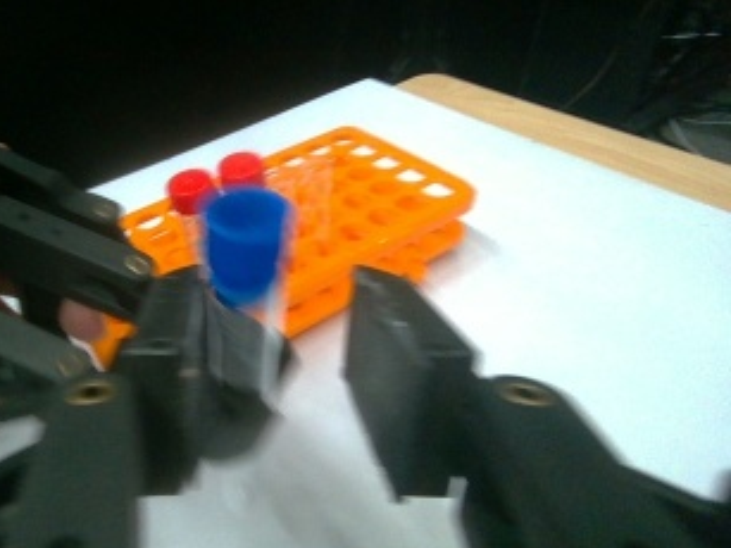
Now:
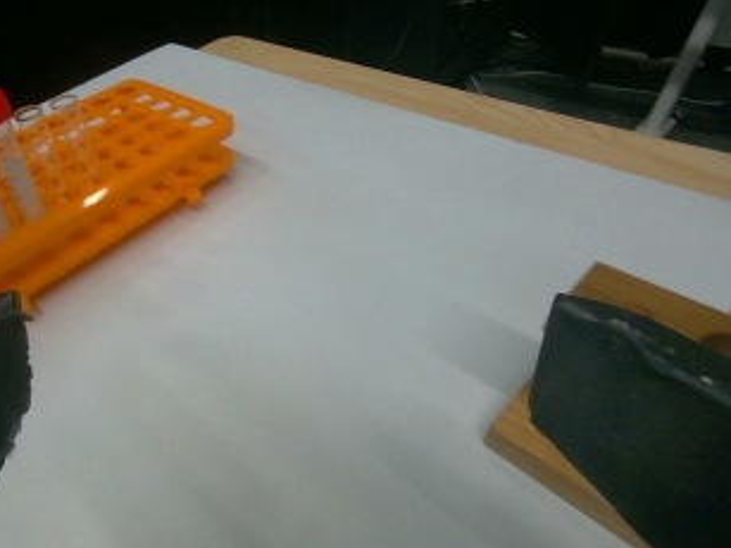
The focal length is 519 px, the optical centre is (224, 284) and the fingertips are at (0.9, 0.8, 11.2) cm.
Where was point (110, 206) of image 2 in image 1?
[332, 278]
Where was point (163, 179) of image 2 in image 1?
[389, 253]
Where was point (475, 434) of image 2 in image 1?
out of view
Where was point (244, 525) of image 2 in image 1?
out of view
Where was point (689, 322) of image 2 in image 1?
out of view
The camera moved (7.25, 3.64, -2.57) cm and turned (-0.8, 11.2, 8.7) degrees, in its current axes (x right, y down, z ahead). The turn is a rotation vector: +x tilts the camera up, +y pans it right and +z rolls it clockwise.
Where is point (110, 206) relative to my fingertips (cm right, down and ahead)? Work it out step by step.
Same point in image 1: (332, 278)
Lens distortion: small
With the camera's turn undone = (332, 278) rotated by (0.8, -11.2, -8.7) degrees = (227, 263)
Parallax in x = 227 − 110 = 117 px
Pixels from centre = 227 − 224 = 3 px
Depth = (focal length × move right − pixels from centre × move ahead) / parallax = (519 × 7.25 − 3 × (-2.57)) / 117 = (3762.75 − (-7.71)) / 117 = 3770.46 / 117 = 32.2 cm
Right of the camera = (x − centre x) × depth / focal length = (110 − 224) × 32.2 / 519 = -7.1 cm
Down from the camera = (y − centre y) × depth / focal length = (206 − 284) × 32.2 / 519 = -4.8 cm
Offset = (right, down, depth) − fingertips = (-7.1, -4.8, 32.2) − (0.9, 0.8, 11.2) = (-8.0, -5.6, 21.0) cm
Is that point where the fingertips would close? no
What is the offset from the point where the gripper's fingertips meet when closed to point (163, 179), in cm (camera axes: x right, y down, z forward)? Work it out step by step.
Same point in image 1: (389, 253)
Lens distortion: small
With the camera's turn undone = (389, 253) rotated by (0.8, -11.2, -8.7) degrees = (276, 231)
Parallax in x = 276 − 163 = 113 px
Pixels from centre = 276 − 224 = 52 px
Depth = (focal length × move right − pixels from centre × move ahead) / parallax = (519 × 7.25 − 52 × (-2.57)) / 113 = (3762.75 − (-133.64)) / 113 = 3896.39 / 113 = 34.5 cm
Right of the camera = (x − centre x) × depth / focal length = (163 − 224) × 34.5 / 519 = -4.1 cm
Down from the camera = (y − centre y) × depth / focal length = (179 − 284) × 34.5 / 519 = -7.0 cm
Offset = (right, down, depth) − fingertips = (-4.1, -7.0, 34.5) − (0.9, 0.8, 11.2) = (-5.0, -7.8, 23.3) cm
Is that point where the fingertips would close? no
